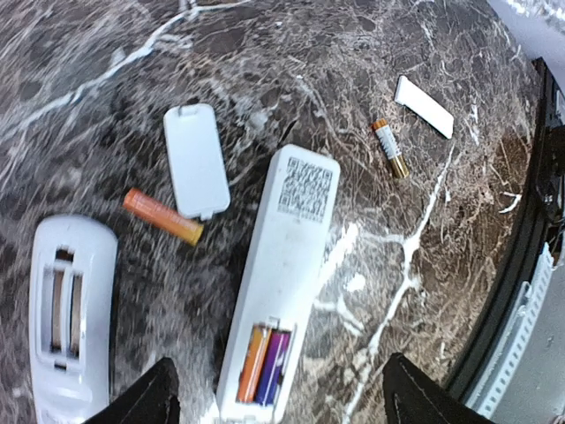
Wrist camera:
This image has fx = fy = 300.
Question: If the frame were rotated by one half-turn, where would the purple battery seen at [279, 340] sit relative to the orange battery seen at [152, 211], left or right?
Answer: left

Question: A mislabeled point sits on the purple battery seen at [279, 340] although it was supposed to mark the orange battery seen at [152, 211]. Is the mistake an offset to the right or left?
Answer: right

